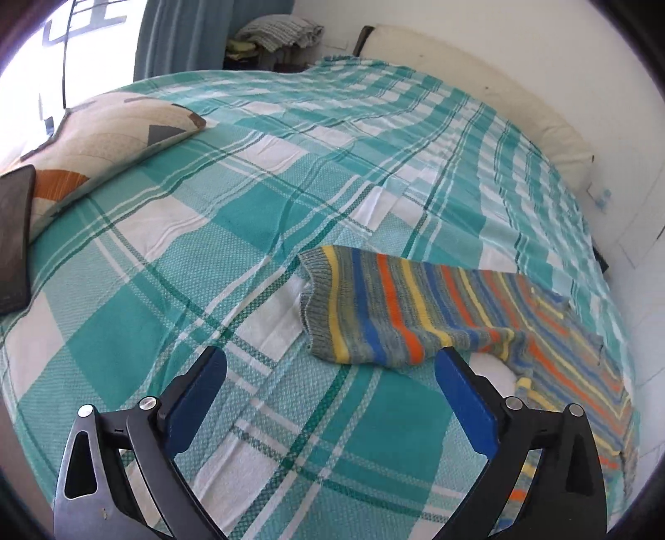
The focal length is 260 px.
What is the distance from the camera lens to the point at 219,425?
12.0 centimetres

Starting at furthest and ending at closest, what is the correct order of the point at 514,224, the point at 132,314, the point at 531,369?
the point at 514,224 > the point at 531,369 > the point at 132,314

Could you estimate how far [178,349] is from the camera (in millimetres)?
140

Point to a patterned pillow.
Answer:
(104, 137)

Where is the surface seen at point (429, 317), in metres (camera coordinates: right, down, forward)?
(0.087, 0.036, 0.206)

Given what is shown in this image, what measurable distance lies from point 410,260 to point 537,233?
0.490 metres

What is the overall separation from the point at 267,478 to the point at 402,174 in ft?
1.374

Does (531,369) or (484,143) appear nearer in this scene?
(531,369)

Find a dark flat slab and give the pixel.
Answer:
[14, 237]

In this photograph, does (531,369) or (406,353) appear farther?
(531,369)

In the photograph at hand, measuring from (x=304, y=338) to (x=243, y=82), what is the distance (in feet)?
2.911

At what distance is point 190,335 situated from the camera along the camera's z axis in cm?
14.9

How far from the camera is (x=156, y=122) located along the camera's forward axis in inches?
9.67

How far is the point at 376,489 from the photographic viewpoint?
0.115 metres

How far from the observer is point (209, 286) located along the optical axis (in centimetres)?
17.4

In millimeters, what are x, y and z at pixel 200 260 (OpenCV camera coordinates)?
(-102, -11, 186)

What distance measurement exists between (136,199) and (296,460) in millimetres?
280

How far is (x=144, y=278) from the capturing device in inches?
6.38

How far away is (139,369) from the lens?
0.402 ft
